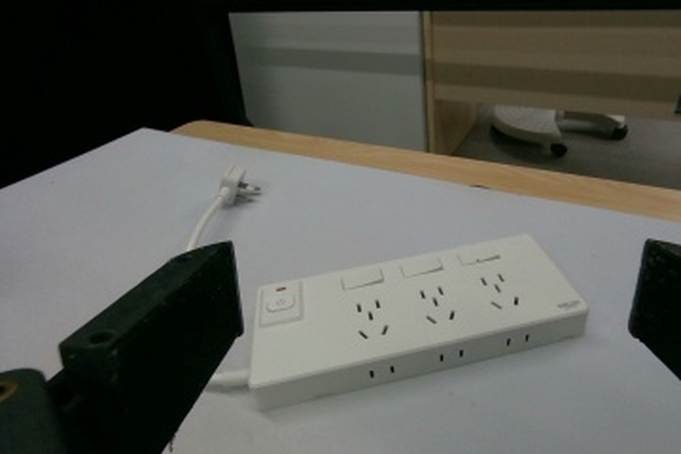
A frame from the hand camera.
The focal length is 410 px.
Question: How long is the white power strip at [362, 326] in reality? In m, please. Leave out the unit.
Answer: 0.212

